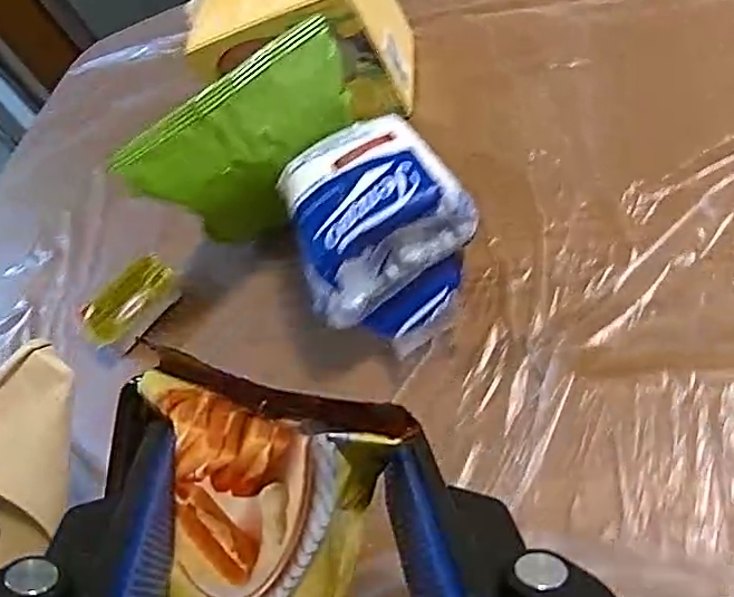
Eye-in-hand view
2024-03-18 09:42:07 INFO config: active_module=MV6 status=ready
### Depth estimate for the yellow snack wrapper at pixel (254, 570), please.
It's 10.0 cm away.

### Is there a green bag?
Yes, there is.

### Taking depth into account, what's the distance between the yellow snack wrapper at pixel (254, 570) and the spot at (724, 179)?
I get 21.5 cm.

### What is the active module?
MV6

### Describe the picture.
A gripper holds a yellow food package over a plastic-covered brown table with a green bag, a blue and white plastic-wrapped pack, a yellow box and other small items.

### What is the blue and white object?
A plastic-wrapped Tempo tissue pack

